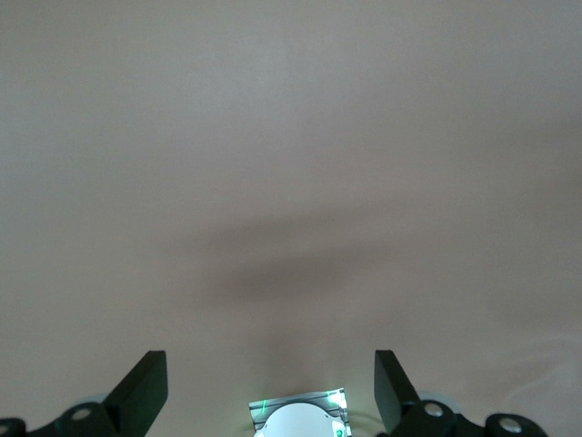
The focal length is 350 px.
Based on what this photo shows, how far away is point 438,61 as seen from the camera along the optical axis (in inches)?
21.90

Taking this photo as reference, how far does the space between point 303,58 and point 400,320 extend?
0.497 m

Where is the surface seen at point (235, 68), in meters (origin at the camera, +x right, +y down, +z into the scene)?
(-0.091, -0.239, 0.547)

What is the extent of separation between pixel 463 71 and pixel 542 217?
29.9 cm

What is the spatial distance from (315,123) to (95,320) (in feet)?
1.742

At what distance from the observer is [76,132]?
56.1cm

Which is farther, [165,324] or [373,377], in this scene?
[373,377]

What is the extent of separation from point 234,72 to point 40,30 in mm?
291

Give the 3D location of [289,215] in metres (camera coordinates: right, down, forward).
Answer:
(-0.007, -0.012, 0.610)

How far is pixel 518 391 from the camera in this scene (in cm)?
72.3

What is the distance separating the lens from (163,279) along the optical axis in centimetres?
63.0

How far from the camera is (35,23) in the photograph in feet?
1.705

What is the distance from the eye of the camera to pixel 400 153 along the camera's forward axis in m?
0.591

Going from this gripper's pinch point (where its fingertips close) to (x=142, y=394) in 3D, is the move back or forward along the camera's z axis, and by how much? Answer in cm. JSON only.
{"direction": "back", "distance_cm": 3.8}

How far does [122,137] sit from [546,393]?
95.5 cm

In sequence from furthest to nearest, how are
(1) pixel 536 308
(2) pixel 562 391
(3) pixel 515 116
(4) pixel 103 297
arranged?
(2) pixel 562 391
(1) pixel 536 308
(4) pixel 103 297
(3) pixel 515 116

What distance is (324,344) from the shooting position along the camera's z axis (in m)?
0.677

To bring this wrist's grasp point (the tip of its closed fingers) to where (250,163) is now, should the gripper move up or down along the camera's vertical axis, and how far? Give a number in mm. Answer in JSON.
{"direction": "up", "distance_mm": 160}

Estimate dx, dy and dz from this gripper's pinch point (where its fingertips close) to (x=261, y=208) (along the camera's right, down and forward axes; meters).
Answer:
(-0.045, -0.085, 0.441)

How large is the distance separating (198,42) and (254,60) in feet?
0.288

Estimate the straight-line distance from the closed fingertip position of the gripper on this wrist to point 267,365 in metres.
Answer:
0.564

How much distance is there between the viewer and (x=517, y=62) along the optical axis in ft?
1.842

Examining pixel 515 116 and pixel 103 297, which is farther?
pixel 103 297

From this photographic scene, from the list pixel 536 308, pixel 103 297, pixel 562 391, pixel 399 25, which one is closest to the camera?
pixel 399 25

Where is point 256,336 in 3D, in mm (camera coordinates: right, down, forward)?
(-70, 215, 666)

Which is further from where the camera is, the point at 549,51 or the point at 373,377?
the point at 373,377

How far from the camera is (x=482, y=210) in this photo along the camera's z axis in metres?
0.621
